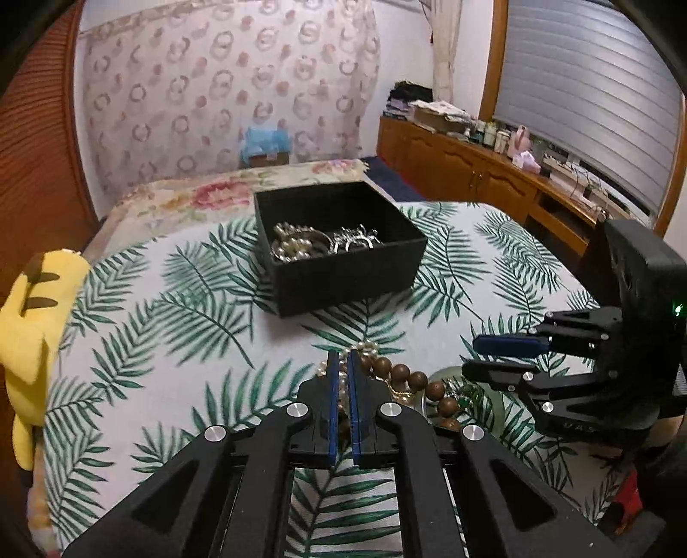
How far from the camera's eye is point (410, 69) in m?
1.609

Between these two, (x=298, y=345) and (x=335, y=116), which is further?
(x=335, y=116)

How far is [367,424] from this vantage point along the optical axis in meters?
0.074

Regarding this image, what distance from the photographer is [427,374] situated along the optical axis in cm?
18.2

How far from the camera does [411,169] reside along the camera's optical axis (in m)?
1.782

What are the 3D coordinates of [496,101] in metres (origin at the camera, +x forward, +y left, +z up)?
(1.316, -1.122, 1.404)

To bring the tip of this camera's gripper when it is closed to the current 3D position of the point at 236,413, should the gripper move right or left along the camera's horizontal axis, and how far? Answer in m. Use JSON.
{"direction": "left", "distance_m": 0.069}

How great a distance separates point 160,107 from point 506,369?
217.2 centimetres

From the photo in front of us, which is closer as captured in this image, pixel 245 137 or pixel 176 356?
pixel 176 356

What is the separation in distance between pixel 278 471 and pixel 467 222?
0.406 m

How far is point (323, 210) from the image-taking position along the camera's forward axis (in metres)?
0.287

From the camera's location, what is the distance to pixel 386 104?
183.9 centimetres

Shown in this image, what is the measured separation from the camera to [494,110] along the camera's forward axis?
137.0cm

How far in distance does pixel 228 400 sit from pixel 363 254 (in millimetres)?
139

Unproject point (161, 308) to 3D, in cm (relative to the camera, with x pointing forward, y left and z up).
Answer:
(20.0, 16.6, -1.5)

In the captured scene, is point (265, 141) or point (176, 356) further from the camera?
point (265, 141)

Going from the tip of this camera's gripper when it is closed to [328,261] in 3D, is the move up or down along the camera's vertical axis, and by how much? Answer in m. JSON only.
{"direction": "up", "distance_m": 0.056}

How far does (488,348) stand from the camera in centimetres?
17.5

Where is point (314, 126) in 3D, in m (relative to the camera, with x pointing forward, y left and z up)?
(1.771, 0.224, 1.300)

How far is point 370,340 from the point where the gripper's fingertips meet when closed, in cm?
7.3

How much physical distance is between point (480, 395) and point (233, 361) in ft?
0.606

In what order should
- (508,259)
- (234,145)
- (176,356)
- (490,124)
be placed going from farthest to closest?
(234,145), (490,124), (508,259), (176,356)

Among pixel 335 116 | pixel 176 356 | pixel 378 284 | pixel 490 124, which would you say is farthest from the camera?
pixel 335 116

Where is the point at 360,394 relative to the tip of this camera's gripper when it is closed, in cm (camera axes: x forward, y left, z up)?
(-4.3, -0.6, -0.1)

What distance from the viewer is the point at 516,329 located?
0.221 metres

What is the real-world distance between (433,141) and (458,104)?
57.3cm

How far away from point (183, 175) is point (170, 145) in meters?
0.271
